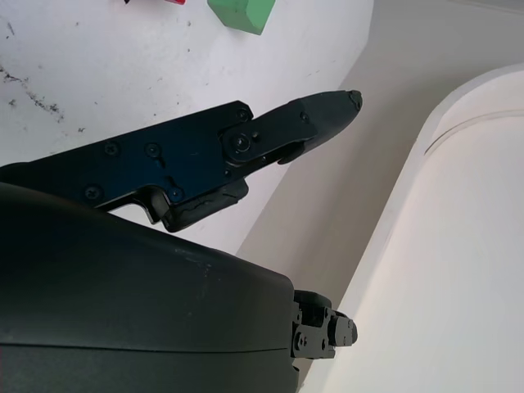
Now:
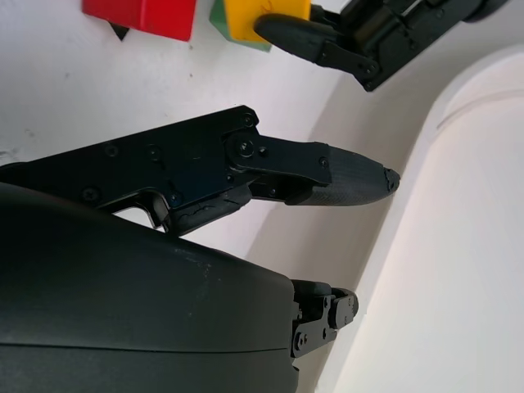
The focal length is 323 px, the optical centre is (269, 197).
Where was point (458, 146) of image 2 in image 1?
[454, 160]
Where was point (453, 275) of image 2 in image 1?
[448, 285]
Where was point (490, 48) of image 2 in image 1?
[486, 70]
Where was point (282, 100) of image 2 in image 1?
[279, 97]
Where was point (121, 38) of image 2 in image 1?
[126, 2]
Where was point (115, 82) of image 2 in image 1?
[116, 39]
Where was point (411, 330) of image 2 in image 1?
[403, 337]
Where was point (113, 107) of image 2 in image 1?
[113, 63]
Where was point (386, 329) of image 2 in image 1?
[376, 335]
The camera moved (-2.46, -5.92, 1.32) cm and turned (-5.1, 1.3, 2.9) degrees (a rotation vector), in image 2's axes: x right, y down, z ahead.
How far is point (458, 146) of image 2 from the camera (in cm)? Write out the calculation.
Same point in image 1: (454, 160)
Lens distortion: small
Corrected for the turn = (454, 160) rotated by (5.1, -1.3, -2.9) degrees = (444, 122)
Parallax in y = 122 - 146 = -24 px
Pixels from centre = 122 - 197 = -75 px
Depth = (focal length × move down - pixels from centre × move ahead) / parallax = (323 × (-5.92) - (-75) × 1.32) / (-24) = (-1912.16 - (-99)) / (-24) = -1813.16 / (-24) = 75.5 cm
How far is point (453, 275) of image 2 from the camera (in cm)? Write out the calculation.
Same point in image 1: (448, 285)
Lens distortion: small
Corrected for the turn = (448, 285) rotated by (5.1, -1.3, -2.9) degrees = (439, 245)
Parallax in y = 245 - 275 = -30 px
Pixels from centre = 245 - 197 = 48 px
Depth = (focal length × move down - pixels from centre × move ahead) / parallax = (323 × (-5.92) - 48 × 1.32) / (-30) = (-1912.16 - 63.36) / (-30) = -1975.52 / (-30) = 65.9 cm
